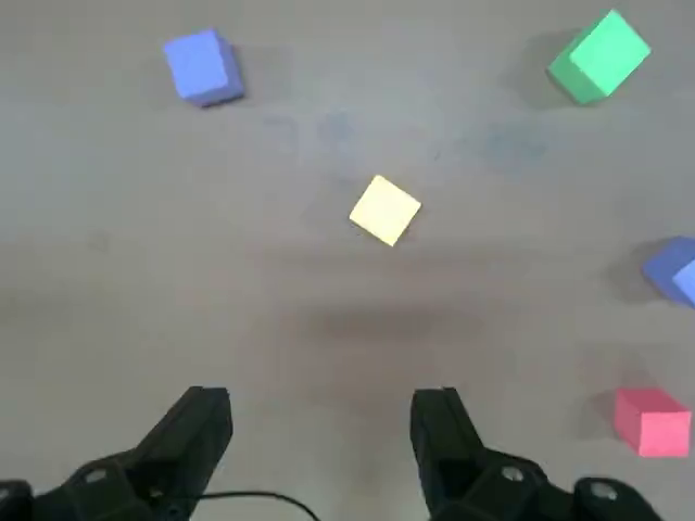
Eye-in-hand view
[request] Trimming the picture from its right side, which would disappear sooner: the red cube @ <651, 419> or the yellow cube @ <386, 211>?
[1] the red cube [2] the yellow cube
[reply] [1]
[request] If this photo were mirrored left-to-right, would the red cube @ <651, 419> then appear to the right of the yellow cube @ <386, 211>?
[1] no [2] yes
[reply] [1]
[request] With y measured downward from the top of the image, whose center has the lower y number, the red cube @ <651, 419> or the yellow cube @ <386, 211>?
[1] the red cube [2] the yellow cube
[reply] [2]
